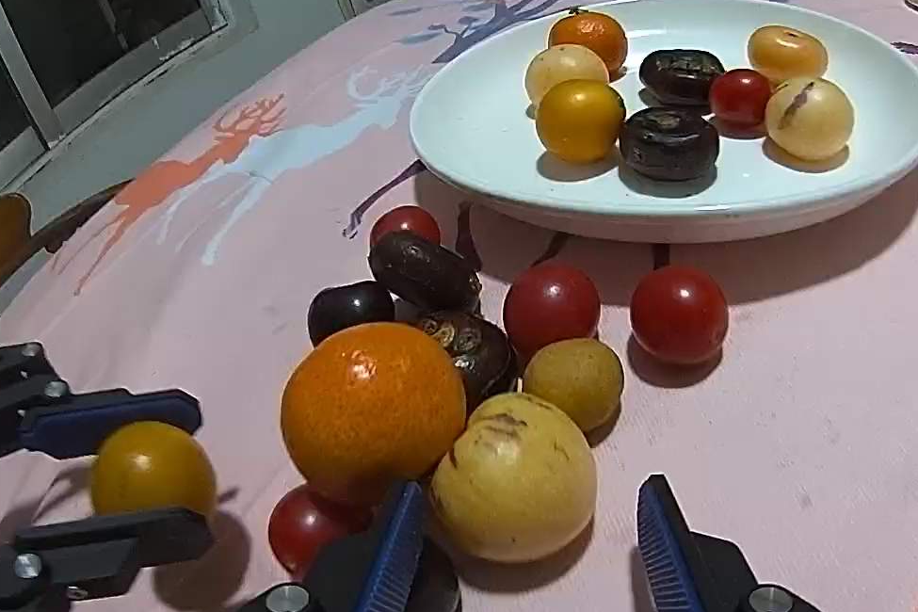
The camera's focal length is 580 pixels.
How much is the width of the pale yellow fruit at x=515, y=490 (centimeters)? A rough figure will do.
4 cm
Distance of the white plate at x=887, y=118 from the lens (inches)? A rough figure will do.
9 in
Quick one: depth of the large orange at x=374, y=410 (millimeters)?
122 mm
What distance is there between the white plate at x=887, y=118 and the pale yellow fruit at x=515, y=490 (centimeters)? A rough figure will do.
24 cm
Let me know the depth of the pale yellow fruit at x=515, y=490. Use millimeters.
123 mm
